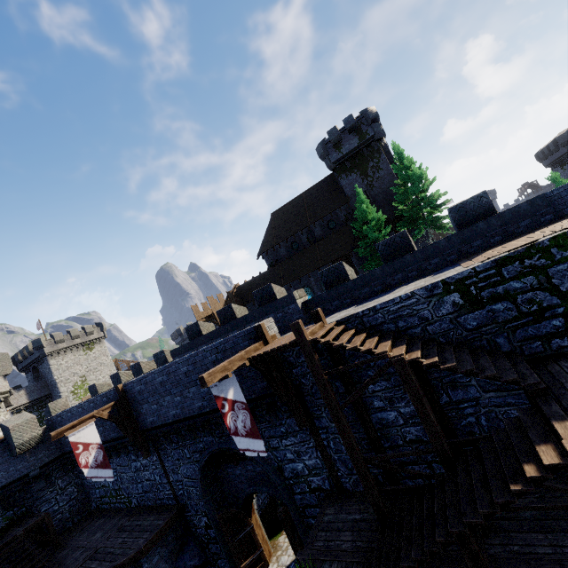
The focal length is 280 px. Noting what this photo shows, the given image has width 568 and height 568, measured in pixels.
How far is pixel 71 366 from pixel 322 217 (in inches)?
1979

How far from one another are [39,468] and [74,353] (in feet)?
132

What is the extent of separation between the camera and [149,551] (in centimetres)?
1292

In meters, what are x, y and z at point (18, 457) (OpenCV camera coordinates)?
(-16.55, 10.81, 17.69)

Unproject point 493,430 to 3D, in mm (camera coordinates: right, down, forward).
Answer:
(4815, 3384, 6543)

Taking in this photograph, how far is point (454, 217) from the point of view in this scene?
11023 millimetres

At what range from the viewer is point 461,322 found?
319 inches

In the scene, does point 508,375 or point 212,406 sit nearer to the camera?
point 508,375

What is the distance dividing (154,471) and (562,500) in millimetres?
17173

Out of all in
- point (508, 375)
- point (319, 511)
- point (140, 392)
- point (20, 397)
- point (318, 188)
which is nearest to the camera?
point (508, 375)

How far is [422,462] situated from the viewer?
29.9ft

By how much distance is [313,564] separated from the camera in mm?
8281

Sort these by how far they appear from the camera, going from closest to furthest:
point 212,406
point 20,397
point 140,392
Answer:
point 212,406
point 140,392
point 20,397

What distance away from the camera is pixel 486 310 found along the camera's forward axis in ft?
25.6

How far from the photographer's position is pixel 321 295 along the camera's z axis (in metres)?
13.6

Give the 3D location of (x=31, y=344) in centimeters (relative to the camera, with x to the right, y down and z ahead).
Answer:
(-4306, 1037, 4844)

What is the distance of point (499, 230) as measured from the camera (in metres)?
10.2

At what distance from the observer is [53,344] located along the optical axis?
4903 centimetres

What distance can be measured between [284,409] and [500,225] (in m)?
10.5

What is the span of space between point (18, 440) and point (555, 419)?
25.5 metres

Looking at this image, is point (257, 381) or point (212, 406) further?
point (212, 406)

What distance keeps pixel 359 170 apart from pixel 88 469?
36434mm
